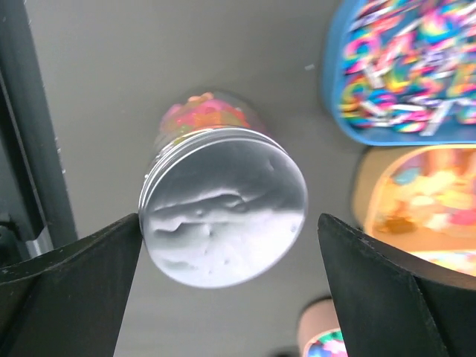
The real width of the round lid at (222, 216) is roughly 81 mm.
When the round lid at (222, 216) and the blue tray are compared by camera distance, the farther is the blue tray.
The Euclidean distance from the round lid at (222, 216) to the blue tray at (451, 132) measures 185 mm.
